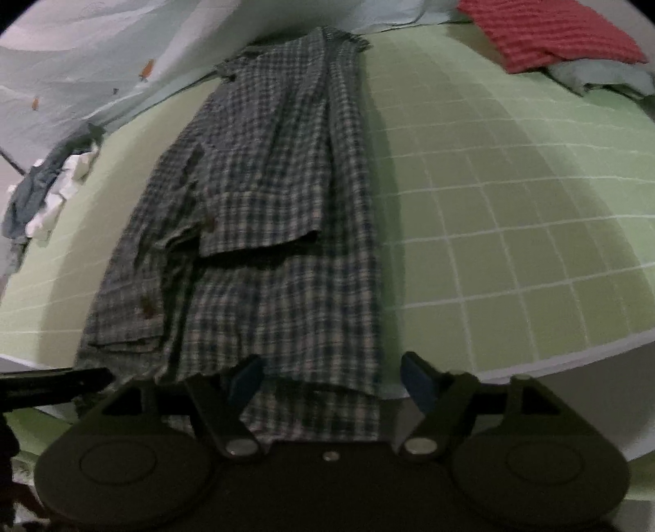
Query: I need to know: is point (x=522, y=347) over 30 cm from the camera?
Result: nope
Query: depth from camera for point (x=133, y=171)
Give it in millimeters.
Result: 394 mm
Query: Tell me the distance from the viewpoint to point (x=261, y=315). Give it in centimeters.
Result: 18.6 cm
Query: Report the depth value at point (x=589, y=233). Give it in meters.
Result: 0.165 m
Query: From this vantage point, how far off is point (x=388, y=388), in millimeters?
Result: 157 mm
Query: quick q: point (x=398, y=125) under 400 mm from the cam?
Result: yep
